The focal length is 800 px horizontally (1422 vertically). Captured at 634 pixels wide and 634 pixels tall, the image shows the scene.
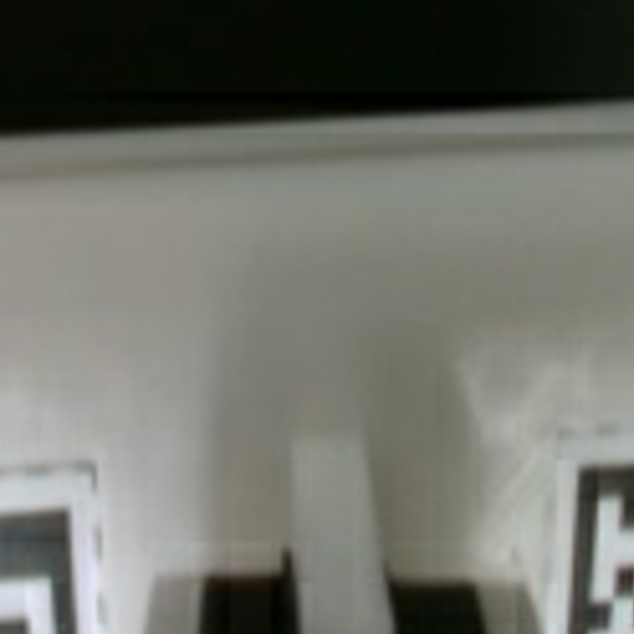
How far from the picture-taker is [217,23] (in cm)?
13.7

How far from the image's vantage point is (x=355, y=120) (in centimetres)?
14.4

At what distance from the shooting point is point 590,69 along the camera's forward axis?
14.9 cm

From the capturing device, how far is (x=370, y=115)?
0.14m

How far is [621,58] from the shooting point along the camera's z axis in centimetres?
15.0

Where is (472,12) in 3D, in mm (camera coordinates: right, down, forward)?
(28, -31, 144)

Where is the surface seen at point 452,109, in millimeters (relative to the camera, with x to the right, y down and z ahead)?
(25, -21, 146)

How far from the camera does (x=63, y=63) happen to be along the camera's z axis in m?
0.13

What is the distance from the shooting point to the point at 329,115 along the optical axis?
144 millimetres

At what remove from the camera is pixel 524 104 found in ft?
0.49

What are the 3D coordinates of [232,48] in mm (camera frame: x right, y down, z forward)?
(-15, -26, 139)

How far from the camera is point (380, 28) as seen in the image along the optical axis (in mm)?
142
